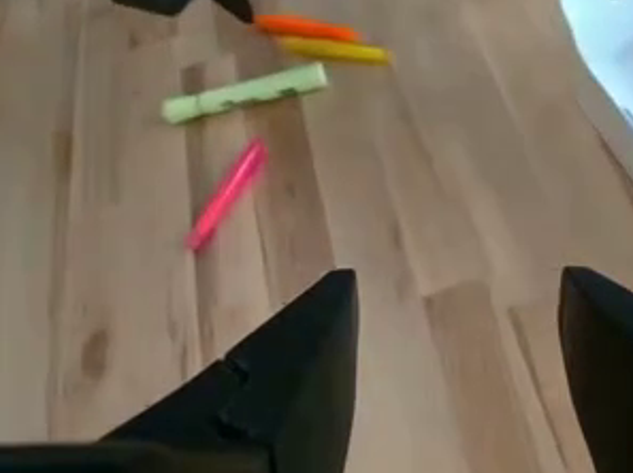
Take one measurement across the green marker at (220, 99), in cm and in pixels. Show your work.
Actual size ≈ 12.3 cm
Opposite edges: (162, 114), (326, 73)
Size in pixels = √((326 − 162)² + (114 − 73)²) = 169 px
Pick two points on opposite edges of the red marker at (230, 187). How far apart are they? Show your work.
Actual size ≈ 8.2 cm
Opposite edges: (189, 245), (262, 145)
Size in pixels = √((262 − 189)² + (245 − 145)²) = 124 px
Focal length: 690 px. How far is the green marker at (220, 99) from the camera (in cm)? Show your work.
Distance from the camera = focal length × actual size / size in pixels = 690 × 12.3 / 169 = 50.2 cm
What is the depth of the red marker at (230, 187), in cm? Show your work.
Distance from the camera = focal length × actual size / size in pixels = 690 × 8.2 / 124 = 45.6 cm
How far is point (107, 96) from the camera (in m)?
0.539
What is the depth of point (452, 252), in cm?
40.8
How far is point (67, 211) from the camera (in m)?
0.478
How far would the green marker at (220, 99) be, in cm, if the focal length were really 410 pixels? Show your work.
Distance from the camera = focal length × actual size / size in pixels = 410 × 12.3 / 169 = 29.8 cm
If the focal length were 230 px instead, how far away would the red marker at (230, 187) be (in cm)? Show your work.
Distance from the camera = focal length × actual size / size in pixels = 230 × 8.2 / 124 = 15.2 cm
